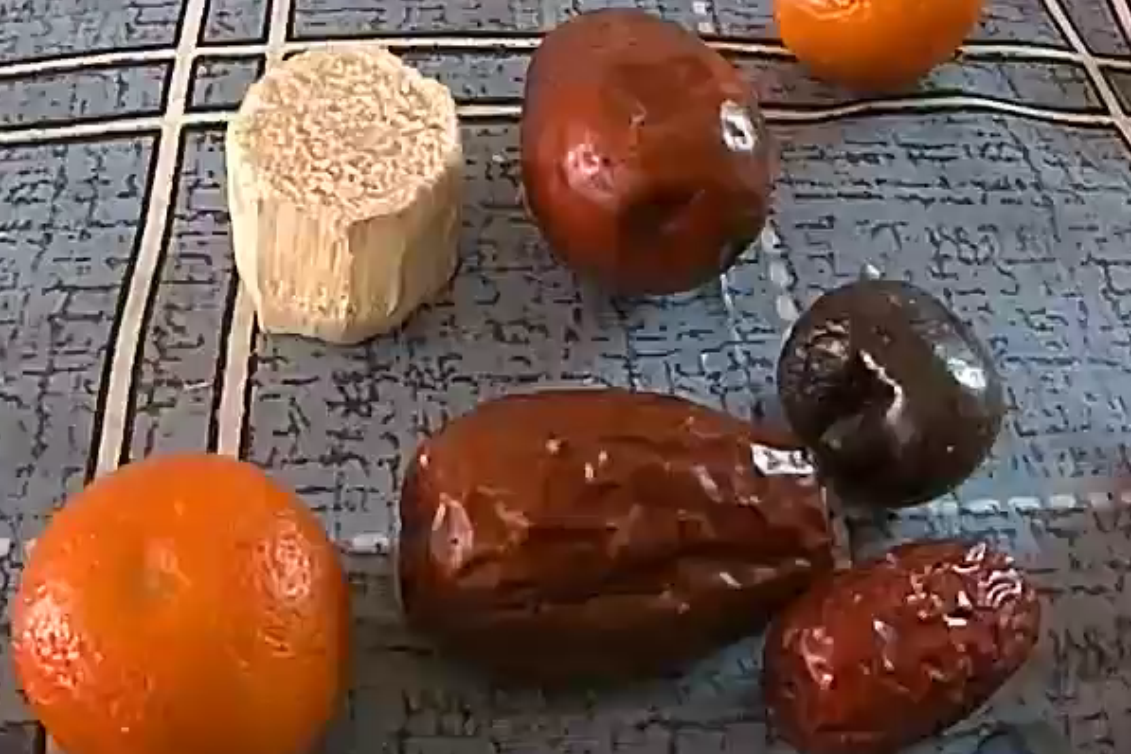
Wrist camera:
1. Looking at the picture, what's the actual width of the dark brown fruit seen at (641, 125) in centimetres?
3.0 cm
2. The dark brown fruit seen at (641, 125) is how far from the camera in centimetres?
12.9 cm
